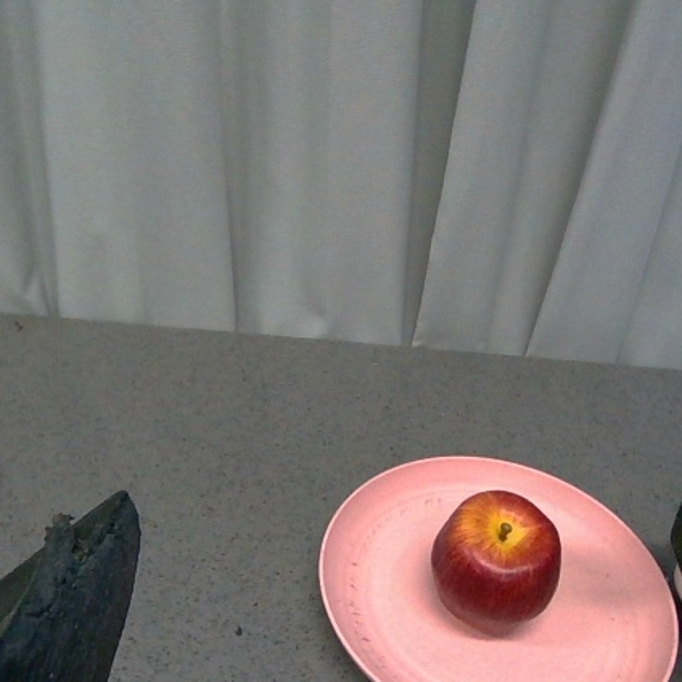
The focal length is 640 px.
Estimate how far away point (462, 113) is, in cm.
57.2
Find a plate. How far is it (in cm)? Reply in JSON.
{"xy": [583, 668], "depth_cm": 39.0}
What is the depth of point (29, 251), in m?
0.732
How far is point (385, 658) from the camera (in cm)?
38.7
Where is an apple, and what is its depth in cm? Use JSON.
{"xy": [496, 555], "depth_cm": 37.2}
